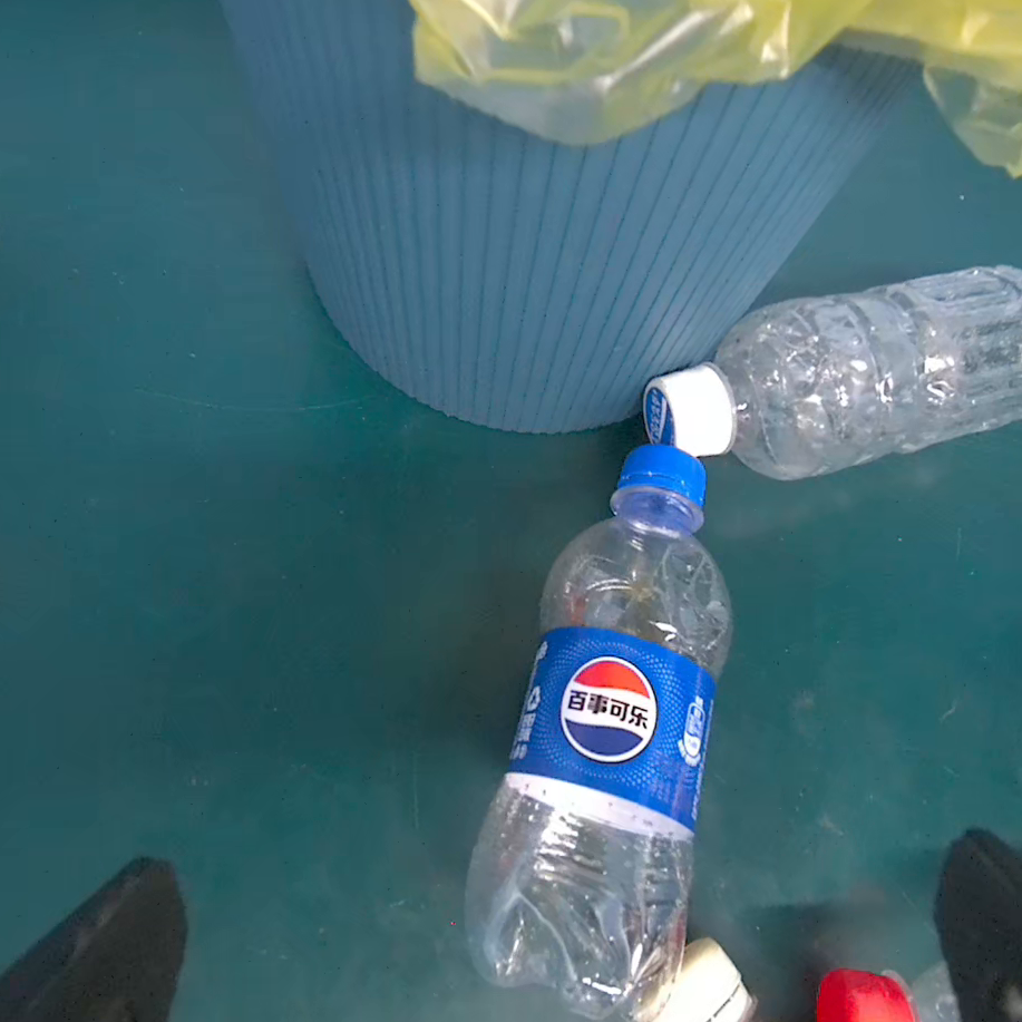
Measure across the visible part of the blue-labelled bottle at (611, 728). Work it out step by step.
True span ~ 5.3 cm
Endpoints: (521, 715), (707, 743)
Apparent span = sqrt((707 - 521)**2 + (743 - 715)**2) = 188 px
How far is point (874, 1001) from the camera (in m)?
0.206
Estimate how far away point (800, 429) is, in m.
0.255
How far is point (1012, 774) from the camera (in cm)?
27.3
